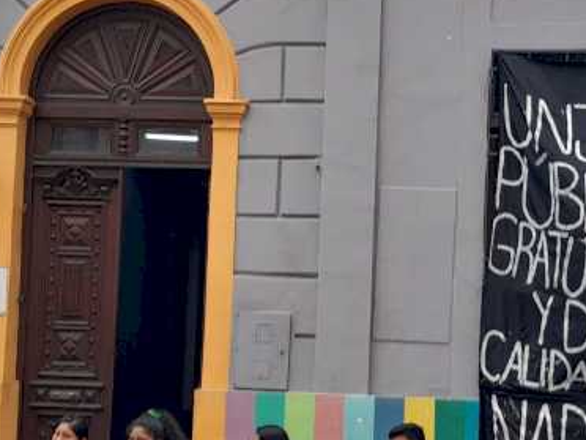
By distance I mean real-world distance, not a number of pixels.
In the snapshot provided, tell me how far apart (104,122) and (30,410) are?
8.49 feet

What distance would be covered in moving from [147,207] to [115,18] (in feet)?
6.24

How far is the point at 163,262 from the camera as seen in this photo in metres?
13.8

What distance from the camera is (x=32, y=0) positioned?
38.9 feet

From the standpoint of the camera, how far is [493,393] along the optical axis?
35.0 feet

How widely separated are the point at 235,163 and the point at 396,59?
1.60 metres

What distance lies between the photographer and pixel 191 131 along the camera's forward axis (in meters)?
11.7

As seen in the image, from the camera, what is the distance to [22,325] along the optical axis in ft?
38.6

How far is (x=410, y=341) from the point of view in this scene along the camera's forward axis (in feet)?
35.5

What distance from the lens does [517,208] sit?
35.4 feet

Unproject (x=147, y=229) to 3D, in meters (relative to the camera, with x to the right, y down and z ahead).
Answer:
(-1.40, 0.09, 13.03)

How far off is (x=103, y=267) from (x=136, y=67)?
177cm

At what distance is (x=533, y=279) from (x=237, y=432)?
8.94ft

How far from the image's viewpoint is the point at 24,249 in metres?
11.8

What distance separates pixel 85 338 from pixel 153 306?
6.29ft

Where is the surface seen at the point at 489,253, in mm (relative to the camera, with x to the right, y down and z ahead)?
(1591, 267, 10780)

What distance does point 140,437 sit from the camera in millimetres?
8143

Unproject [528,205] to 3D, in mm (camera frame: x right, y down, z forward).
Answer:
(1911, -117, 10780)
